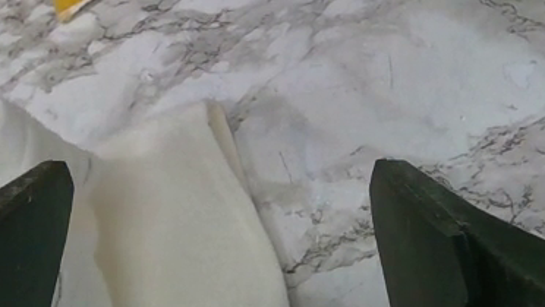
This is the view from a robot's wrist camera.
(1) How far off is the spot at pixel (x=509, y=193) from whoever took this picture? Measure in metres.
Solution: It's 0.336 m away.
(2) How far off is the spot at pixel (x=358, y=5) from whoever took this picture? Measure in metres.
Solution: Close to 0.374 m.
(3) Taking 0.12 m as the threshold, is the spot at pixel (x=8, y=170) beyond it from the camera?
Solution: Yes
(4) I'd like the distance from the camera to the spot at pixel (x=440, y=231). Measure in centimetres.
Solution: Its depth is about 10.2 cm.
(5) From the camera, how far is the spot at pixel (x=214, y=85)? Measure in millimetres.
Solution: It's about 409 mm away.
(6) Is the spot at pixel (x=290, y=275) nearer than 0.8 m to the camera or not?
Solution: Yes
